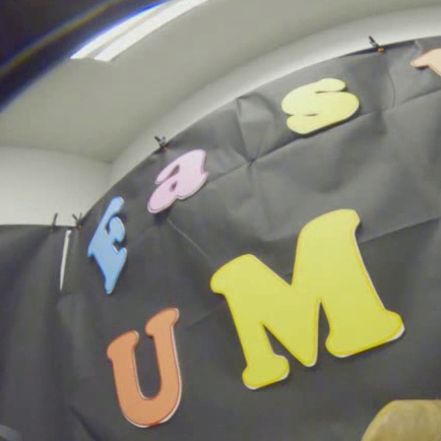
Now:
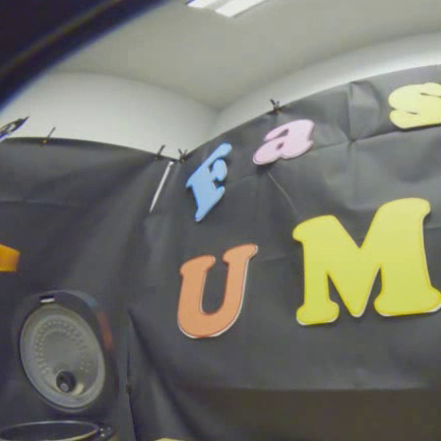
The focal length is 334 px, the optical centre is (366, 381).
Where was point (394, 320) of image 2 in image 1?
[355, 358]
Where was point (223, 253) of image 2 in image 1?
[144, 325]
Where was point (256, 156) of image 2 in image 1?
[151, 204]
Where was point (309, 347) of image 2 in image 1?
[269, 411]
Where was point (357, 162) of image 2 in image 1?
[261, 184]
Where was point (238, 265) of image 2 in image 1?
[163, 336]
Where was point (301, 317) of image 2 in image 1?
[249, 380]
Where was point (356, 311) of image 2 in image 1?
[308, 359]
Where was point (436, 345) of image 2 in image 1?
[412, 374]
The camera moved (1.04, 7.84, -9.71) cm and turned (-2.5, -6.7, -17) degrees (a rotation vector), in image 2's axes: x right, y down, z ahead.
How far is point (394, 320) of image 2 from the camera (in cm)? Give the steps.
Same point in image 1: (355, 358)
Lens distortion: too large to triangulate
Estimated depth ≈ 68.8 cm
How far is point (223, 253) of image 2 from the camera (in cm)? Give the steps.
Same point in image 1: (144, 325)
Lens distortion: too large to triangulate
Estimated depth ≈ 86.7 cm
